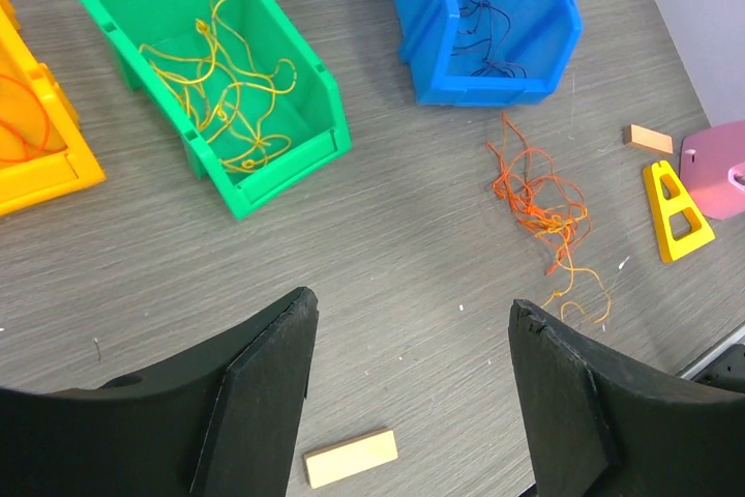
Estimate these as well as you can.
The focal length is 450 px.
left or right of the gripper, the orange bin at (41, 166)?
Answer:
Left!
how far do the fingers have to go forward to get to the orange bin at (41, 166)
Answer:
Roughly 15.5cm.
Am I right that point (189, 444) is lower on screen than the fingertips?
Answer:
Yes.
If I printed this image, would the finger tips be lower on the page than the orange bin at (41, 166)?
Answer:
Yes.
